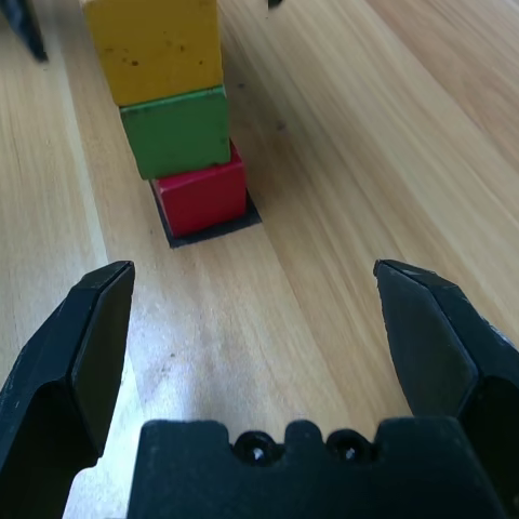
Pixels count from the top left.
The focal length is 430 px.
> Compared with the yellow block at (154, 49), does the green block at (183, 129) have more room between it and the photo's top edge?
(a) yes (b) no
(a)
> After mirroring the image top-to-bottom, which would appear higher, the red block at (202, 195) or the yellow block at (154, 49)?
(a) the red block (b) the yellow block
(a)
